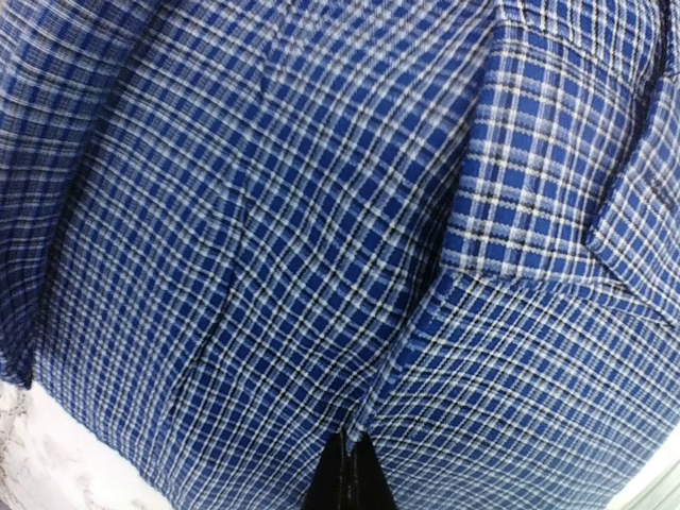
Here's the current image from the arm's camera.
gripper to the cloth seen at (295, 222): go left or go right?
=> left
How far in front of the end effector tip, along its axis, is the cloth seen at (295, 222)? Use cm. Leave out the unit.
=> 2.4
